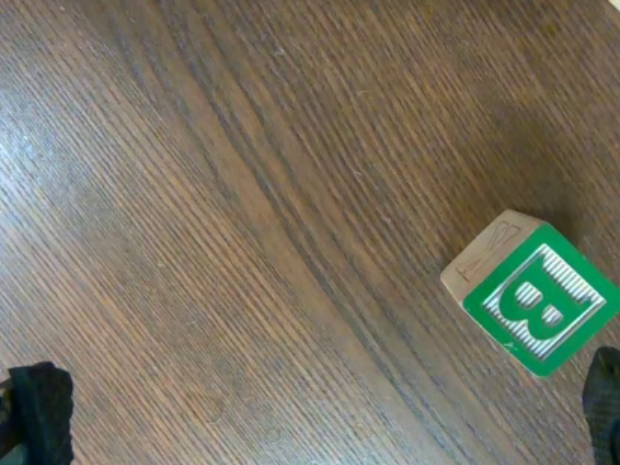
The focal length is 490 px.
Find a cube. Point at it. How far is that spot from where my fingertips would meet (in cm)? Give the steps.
Where the fingertips would meet: pixel (310, 387), depth ≈ 9.5 cm
Cube: pixel (525, 286), depth ≈ 15.7 cm
Forward = object depth − fingertip depth = 15.7 − 9.5 = 6.2 cm
Right of the fingertips ≈ 6.9 cm
Down from the fingertips ≈ -1.1 cm
Straight-line distance = √(forward² + right² + down²) = √(6.2² + 6.9² + (-1.1)²) = 9.3 cm
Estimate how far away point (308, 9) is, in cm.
17.7
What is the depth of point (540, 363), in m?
0.160
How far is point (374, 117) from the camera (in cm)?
18.0
